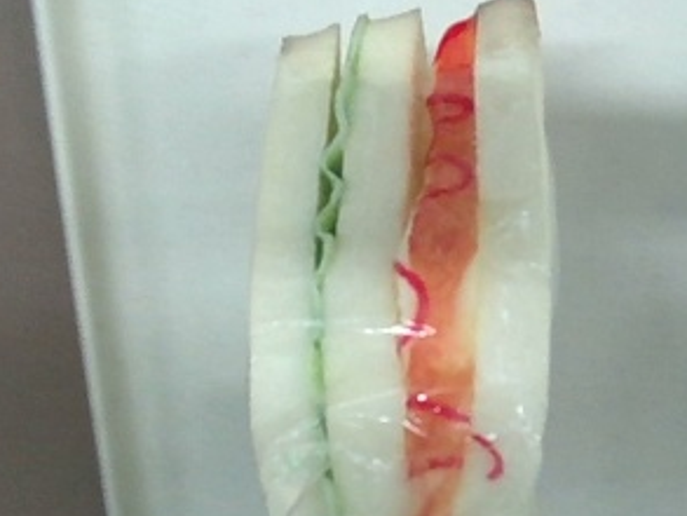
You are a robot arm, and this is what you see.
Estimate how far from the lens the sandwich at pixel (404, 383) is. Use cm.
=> 13.8
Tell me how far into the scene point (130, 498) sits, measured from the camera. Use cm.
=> 28.5
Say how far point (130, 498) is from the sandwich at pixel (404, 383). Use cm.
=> 17.2
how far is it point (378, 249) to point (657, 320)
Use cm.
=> 12.3
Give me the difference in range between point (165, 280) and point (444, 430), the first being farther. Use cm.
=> 13.0
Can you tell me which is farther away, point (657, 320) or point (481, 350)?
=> point (657, 320)
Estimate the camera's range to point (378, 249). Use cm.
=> 15.0
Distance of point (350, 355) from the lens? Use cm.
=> 14.2
